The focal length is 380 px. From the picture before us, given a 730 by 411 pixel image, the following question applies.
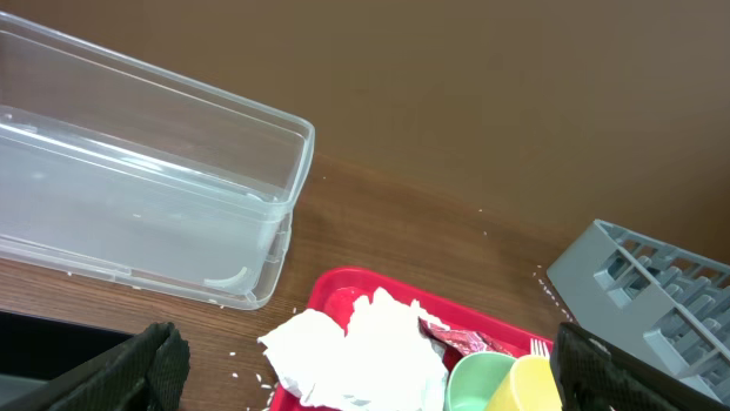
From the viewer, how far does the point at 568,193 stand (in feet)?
2.185

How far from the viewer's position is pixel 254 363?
0.268 meters

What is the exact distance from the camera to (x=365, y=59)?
546mm

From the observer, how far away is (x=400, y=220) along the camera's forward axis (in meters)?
0.523

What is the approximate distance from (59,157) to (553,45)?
0.586 meters

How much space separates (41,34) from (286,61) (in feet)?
0.886

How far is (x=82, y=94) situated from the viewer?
15.51 inches

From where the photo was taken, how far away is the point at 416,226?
52.7 centimetres

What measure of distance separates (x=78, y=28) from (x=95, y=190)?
0.410 metres

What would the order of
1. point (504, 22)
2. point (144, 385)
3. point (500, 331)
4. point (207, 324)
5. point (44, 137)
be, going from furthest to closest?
point (504, 22) → point (500, 331) → point (207, 324) → point (44, 137) → point (144, 385)

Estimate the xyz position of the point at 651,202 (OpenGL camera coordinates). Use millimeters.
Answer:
(522, 5, -680)

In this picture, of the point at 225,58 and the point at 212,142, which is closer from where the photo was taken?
the point at 212,142

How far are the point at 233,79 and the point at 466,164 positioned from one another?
1.267 ft

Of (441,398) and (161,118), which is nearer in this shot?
(441,398)

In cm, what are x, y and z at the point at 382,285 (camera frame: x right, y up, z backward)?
(1.7, -7.9, -37.2)

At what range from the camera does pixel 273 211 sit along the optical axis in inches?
10.44

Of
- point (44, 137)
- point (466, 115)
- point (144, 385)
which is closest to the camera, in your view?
point (144, 385)

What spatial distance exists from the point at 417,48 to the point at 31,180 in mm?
462

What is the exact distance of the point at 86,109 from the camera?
403 millimetres

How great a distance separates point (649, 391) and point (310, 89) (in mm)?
559

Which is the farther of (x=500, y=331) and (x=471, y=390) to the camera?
(x=500, y=331)

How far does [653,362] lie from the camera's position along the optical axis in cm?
37.6

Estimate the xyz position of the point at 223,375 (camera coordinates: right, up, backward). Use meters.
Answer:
(-0.094, -0.113, -0.253)
